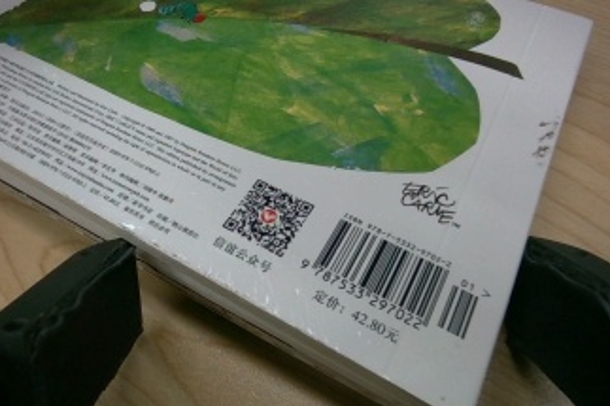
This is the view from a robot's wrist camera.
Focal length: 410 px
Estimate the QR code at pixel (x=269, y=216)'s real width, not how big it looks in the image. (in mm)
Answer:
13 mm
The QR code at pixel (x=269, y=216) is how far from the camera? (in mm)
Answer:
82 mm
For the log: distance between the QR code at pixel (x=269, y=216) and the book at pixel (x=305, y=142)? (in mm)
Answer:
20 mm
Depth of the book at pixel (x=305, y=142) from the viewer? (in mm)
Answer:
91 mm
